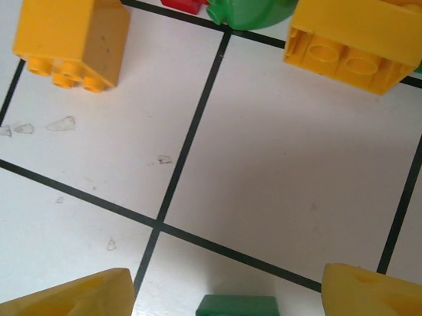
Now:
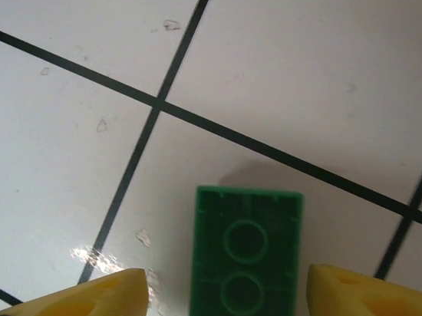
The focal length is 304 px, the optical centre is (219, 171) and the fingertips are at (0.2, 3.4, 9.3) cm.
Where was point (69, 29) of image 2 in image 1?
[79, 164]
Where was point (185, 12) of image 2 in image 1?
[174, 149]
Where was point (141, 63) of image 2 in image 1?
[141, 191]
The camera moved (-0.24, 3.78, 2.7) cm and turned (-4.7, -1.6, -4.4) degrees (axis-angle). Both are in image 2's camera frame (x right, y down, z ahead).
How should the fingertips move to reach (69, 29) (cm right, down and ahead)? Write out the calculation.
Same point in image 1: (79, 164)
Lens distortion: small
Corrected for the turn = (79, 164) rotated by (4.7, 1.6, 4.4) degrees = (90, 129)
Parallax in y = 129 − 29 = 100 px
Pixels from centre = 129 − 171 = -42 px
Depth = (focal length × move down − pixels from centre × move ahead) ÷ parallax = (304 × 3.78 − (-42) × 2.7) ÷ 100 = (1149.12 − (-113.4)) ÷ 100 = 1262.52 ÷ 100 = 12.6 cm
Right of the camera = (x − centre x) × depth ÷ focal length = (69 − 219) × 12.6 ÷ 304 = -6.2 cm
Down from the camera = (y − centre y) × depth ÷ focal length = (29 − 171) × 12.6 ÷ 304 = -5.9 cm
Offset = (right, down, depth) − fingertips = (-6.2, -5.9, 12.6) − (0.2, 3.4, 9.3) = (-6.4, -9.3, 3.3) cm
Would closing now pinch that exact spot? no
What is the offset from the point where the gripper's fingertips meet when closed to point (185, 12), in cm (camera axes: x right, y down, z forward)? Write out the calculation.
Same point in image 1: (174, 149)
Lens distortion: small
Corrected for the turn = (174, 149) rotated by (4.7, 1.6, 4.4) degrees = (185, 121)
Parallax in y = 121 − 12 = 109 px
Pixels from centre = 121 − 171 = -50 px
Depth = (focal length × move down − pixels from centre × move ahead) ÷ parallax = (304 × 3.78 − (-50) × 2.7) ÷ 109 = (1149.12 − (-135)) ÷ 109 = 1284.12 ÷ 109 = 11.8 cm
Right of the camera = (x − centre x) × depth ÷ focal length = (185 − 219) × 11.8 ÷ 304 = -1.3 cm
Down from the camera = (y − centre y) × depth ÷ focal length = (12 − 171) × 11.8 ÷ 304 = -6.2 cm
Offset = (right, down, depth) − fingertips = (-1.3, -6.2, 11.8) − (0.2, 3.4, 9.3) = (-1.5, -9.6, 2.5) cm
Would closing now pinch that exact spot? no
